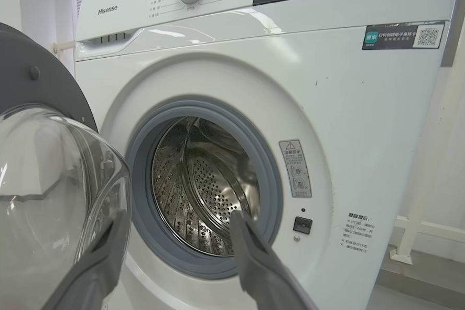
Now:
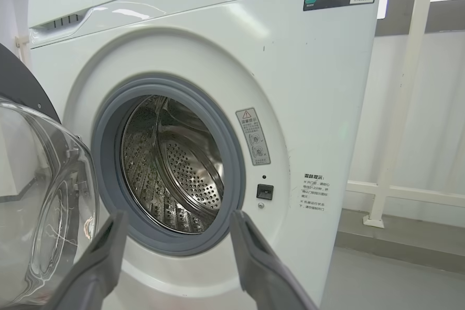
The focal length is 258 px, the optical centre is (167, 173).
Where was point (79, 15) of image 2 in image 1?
[127, 34]
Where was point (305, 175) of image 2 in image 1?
[349, 214]
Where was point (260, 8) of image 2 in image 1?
[316, 43]
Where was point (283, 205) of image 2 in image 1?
[321, 242]
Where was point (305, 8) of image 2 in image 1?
[364, 47]
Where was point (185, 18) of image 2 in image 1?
[236, 46]
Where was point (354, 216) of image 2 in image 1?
hidden
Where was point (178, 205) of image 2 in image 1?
[200, 222]
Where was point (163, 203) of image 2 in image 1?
[185, 219]
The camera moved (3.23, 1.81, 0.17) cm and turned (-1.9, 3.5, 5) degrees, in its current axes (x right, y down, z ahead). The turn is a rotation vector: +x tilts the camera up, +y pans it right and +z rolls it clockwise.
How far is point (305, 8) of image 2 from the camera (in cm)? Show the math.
Same point in image 1: (364, 47)
Lens distortion: too large to triangulate
Estimated depth ~ 27.3 cm
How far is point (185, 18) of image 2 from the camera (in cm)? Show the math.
Same point in image 1: (236, 46)
Lens distortion: small
Without the rotation = (236, 46) rotated by (1.9, -3.5, -5) degrees = (209, 32)
Disparity in x = 209 - 185 = 24 px
Pixels from centre = 209 - 167 = 42 px
Depth = (focal length * move right - pixels from centre * move ahead) / disparity = (258 * 3.23 - 42 * 0.17) / 24 = (833.34 - 7.14) / 24 = 826.2 / 24 = 34.4 cm
